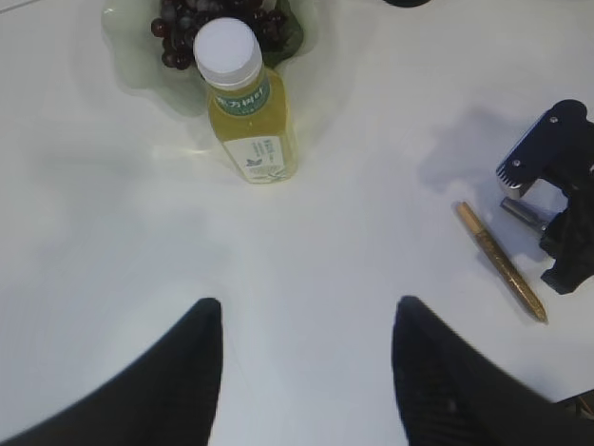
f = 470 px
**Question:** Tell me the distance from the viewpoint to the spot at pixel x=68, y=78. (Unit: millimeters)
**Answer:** That's 516 millimeters.

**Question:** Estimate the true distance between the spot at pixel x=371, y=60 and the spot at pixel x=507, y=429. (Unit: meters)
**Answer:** roughly 0.476 meters

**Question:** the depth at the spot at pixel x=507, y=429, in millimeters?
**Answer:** It's roughly 67 millimeters from the lens.

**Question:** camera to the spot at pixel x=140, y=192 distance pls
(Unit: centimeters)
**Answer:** Looks like 48.4 centimeters.

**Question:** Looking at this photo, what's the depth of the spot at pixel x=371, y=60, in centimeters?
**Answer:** Looks like 49.5 centimeters.

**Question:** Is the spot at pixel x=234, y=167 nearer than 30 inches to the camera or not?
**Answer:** yes

